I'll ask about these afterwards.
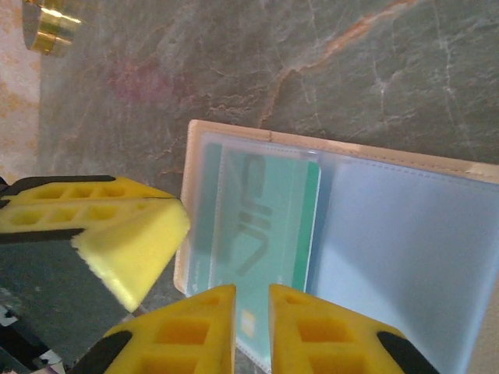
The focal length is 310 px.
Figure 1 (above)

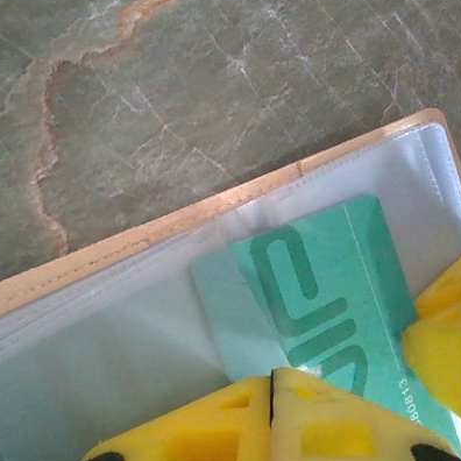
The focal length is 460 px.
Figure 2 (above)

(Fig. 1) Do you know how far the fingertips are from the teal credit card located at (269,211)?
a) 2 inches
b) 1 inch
a
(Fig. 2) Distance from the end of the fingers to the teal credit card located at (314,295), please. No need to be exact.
1 inch.
